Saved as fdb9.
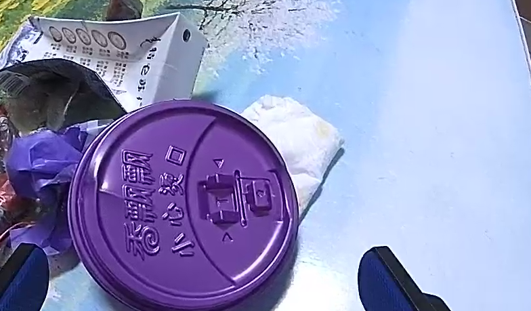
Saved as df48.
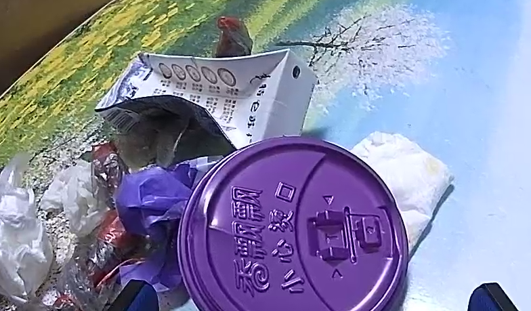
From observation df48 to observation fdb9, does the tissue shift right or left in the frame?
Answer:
Left.
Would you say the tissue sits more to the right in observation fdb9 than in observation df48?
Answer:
No.
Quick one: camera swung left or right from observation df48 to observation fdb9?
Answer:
Right.
